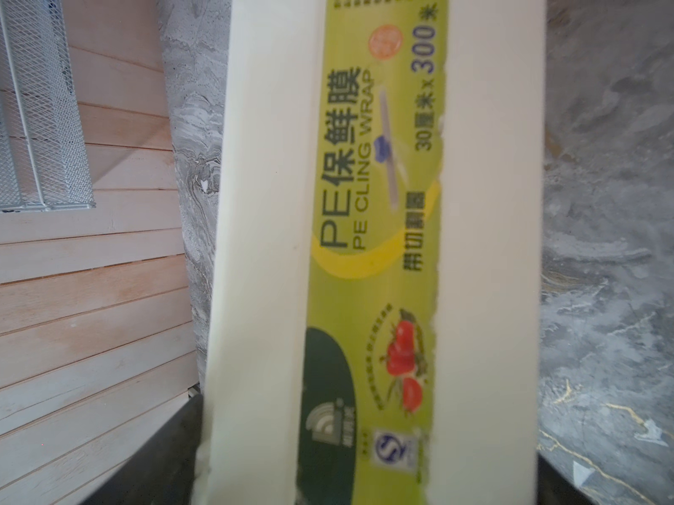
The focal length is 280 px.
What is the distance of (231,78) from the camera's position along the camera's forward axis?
0.229ft

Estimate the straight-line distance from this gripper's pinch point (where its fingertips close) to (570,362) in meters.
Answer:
0.168

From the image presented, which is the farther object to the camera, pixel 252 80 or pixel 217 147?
pixel 217 147

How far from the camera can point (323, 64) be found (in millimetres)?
64

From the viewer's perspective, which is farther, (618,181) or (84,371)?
(84,371)

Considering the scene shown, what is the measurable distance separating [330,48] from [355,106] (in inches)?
0.55

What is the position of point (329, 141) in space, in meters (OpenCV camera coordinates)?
(-0.002, -0.023, 0.063)

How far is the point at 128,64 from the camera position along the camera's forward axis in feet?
1.458

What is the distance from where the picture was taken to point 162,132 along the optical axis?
1.624ft

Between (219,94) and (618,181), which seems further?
(219,94)

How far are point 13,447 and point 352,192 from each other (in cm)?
66.4

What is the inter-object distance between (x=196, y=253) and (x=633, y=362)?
0.531 metres

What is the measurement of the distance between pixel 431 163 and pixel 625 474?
236 millimetres

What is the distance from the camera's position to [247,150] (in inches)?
2.69

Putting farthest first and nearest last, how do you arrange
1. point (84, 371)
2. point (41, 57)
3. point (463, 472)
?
point (84, 371)
point (41, 57)
point (463, 472)

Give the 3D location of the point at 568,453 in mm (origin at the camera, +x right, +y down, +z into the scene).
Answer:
(152, 123, 187)

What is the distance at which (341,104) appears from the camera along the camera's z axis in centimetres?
6.3

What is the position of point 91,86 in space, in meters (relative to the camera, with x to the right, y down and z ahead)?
(-0.366, -0.231, 0.417)

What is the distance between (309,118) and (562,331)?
0.201 meters

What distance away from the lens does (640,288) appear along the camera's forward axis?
0.153 meters

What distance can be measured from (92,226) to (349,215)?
0.549 m

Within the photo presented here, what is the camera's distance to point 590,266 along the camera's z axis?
0.164 m

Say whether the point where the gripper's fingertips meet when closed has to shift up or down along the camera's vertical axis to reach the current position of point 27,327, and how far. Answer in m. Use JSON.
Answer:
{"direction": "down", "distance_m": 0.052}

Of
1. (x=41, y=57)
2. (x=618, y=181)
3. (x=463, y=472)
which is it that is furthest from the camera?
(x=41, y=57)

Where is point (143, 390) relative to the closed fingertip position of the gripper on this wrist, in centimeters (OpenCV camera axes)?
(-37.0, 19.7, 44.7)

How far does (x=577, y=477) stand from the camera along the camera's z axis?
7.34 inches

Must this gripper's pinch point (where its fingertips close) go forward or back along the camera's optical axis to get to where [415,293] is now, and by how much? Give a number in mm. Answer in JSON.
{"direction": "back", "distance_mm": 37}
